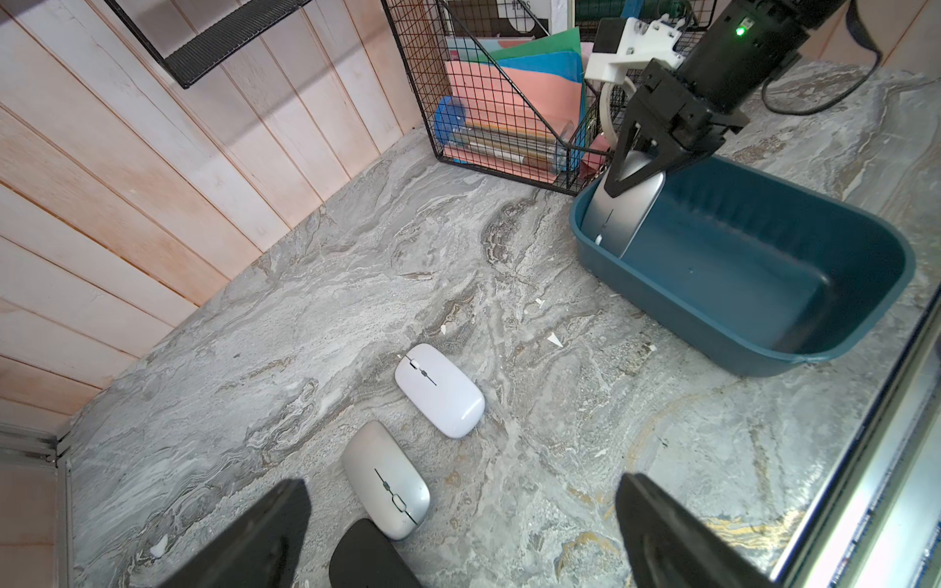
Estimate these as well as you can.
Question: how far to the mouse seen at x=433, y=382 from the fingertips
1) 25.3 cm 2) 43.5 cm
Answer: 1

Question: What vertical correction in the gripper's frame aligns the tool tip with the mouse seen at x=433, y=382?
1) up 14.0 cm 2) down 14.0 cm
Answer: 2

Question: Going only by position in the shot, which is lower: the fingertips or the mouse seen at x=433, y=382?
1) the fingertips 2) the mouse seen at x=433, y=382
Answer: 1

